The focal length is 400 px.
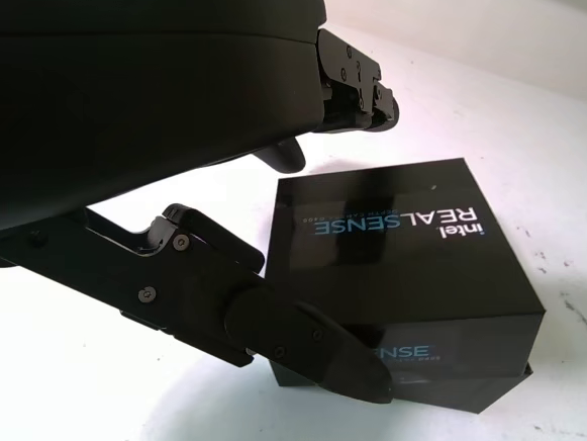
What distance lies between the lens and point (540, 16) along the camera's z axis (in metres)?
0.60

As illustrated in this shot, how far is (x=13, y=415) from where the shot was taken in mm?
144

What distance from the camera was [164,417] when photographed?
156mm

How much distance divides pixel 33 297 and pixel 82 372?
0.04 metres

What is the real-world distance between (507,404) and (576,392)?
0.05m

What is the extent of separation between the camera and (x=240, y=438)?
6.17 inches

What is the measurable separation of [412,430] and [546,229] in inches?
9.72

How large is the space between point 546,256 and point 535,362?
11.3 cm

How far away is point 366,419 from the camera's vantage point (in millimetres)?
176

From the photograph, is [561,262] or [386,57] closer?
[561,262]

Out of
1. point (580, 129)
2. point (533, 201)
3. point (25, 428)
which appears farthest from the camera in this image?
point (580, 129)

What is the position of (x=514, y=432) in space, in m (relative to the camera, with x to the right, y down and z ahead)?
(0.106, 0.102, 0.192)

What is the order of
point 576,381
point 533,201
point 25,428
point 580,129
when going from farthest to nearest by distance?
1. point 580,129
2. point 533,201
3. point 576,381
4. point 25,428

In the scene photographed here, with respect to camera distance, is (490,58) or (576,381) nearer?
(576,381)

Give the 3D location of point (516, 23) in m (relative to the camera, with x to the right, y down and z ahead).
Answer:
(0.348, -0.307, 0.610)

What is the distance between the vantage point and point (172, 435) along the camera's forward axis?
0.498 feet

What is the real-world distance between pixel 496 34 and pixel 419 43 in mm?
117

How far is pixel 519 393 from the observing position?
0.687ft

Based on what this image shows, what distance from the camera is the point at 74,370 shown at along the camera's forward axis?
0.525 feet

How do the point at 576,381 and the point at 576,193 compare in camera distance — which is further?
the point at 576,193

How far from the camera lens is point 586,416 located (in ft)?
0.69

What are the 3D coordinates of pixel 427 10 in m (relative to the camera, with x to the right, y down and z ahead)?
(0.215, -0.335, 0.625)

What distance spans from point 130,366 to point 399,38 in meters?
0.66
